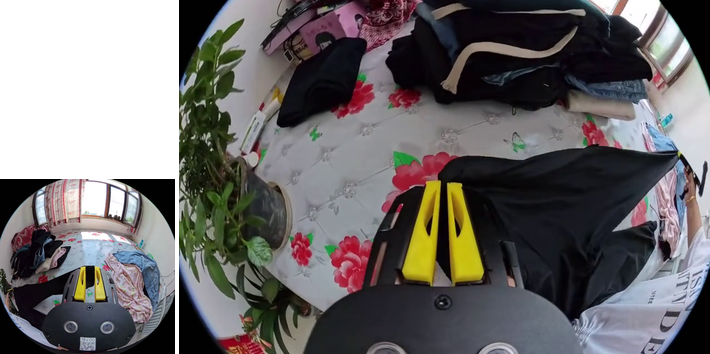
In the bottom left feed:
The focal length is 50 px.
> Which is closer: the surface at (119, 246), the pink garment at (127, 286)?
the pink garment at (127, 286)
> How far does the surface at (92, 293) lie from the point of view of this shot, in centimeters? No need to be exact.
about 34 cm
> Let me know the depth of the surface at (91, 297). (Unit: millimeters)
about 323 mm
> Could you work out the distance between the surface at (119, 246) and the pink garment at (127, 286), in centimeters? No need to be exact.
about 74 cm
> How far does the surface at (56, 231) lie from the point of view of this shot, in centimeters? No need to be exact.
about 113 cm
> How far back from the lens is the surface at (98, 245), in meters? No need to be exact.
about 0.71 m
